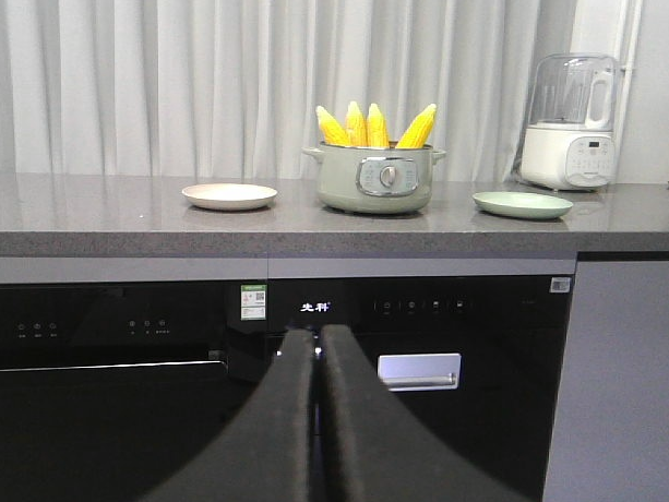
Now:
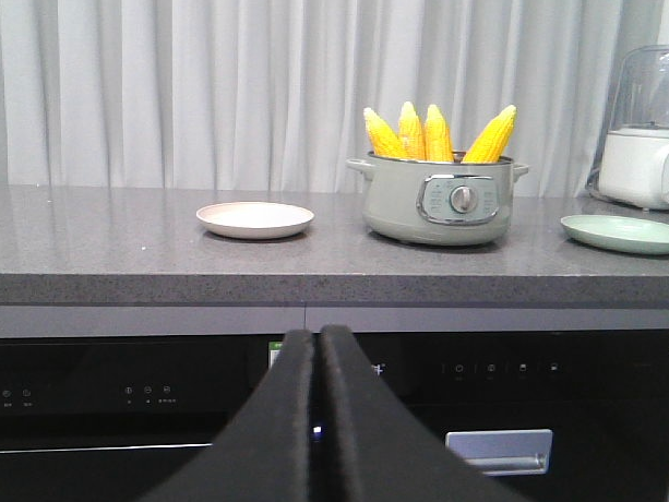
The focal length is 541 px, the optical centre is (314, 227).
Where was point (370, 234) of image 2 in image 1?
[324, 207]
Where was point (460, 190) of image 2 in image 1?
[387, 169]
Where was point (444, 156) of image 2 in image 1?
[382, 145]
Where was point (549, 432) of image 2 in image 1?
[458, 355]
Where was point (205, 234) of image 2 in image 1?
[189, 207]
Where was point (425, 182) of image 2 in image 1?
[361, 163]
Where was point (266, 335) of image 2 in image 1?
[239, 280]
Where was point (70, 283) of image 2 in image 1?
[87, 239]
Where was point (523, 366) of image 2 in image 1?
[436, 303]
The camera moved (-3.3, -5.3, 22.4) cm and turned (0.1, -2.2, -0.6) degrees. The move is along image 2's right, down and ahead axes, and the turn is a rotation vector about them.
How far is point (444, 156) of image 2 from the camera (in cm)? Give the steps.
Match in image 1: (382, 145)
Lens distortion: small
With the camera's turn undone = (382, 145) rotated by (-0.1, 2.2, 0.6) degrees = (404, 146)
Parallax in x = 404 − 444 = -40 px
Pixels from centre = 404 − 314 = 90 px
Depth = (focal length × move right − pixels from centre × move ahead) ÷ parallax = (541 × (-3.3) − 90 × 22.4) ÷ (-40) = (-1785.3 − 2016) ÷ (-40) = -3801.3 ÷ (-40) = 95.0 cm
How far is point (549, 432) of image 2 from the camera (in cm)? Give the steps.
Match in image 1: (458, 355)
Lens distortion: small
With the camera's turn undone = (458, 355) rotated by (-0.1, 2.2, 0.6) degrees = (479, 359)
Parallax in y = 359 − 432 = -73 px
Pixels from centre = 359 − 227 = 132 px
Depth = (focal length × move down − pixels from centre × move ahead) ÷ parallax = (541 × (-5.3) − 132 × 22.4) ÷ (-73) = (-2867.3 − 2956.8) ÷ (-73) = -5824.1 ÷ (-73) = 79.8 cm
